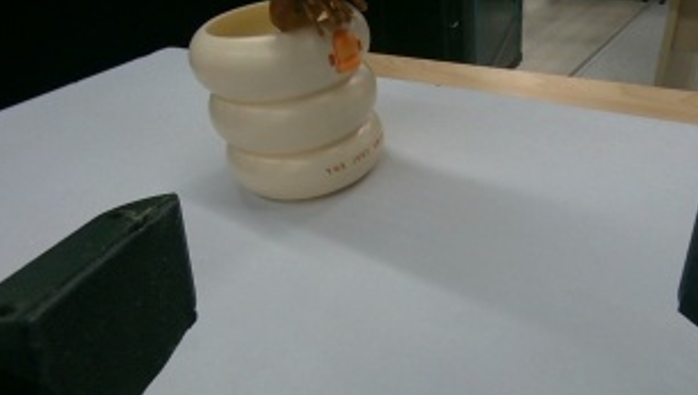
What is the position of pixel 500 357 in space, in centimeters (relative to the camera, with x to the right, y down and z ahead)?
(6.0, 6.3, 18.9)

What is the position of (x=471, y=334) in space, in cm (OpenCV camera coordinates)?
(5.1, 5.7, 20.2)

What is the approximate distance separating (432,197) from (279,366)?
133 mm

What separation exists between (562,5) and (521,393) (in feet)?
10.859

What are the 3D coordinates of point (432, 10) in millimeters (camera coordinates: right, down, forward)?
(272, -604, 1605)

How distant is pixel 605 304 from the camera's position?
199 mm

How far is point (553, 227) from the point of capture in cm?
24.6

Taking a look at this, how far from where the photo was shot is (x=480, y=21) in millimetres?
1735

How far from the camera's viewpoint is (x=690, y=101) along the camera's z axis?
37.0 cm

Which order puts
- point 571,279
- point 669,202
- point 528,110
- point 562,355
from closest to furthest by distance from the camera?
point 562,355 → point 571,279 → point 669,202 → point 528,110

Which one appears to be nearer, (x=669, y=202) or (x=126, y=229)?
(x=126, y=229)

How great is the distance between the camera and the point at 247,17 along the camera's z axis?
32.1 cm

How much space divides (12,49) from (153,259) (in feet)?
4.070

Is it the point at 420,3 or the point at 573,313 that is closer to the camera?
the point at 573,313

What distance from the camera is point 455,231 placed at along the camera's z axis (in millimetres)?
259

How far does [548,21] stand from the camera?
8.998 ft

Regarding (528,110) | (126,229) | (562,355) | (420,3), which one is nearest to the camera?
(126,229)

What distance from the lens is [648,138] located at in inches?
11.80

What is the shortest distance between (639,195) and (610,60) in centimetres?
223.0

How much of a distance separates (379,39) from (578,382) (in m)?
1.557

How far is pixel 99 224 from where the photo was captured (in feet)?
0.268

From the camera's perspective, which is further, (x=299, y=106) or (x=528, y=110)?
(x=528, y=110)

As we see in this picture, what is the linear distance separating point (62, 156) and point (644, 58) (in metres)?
2.333
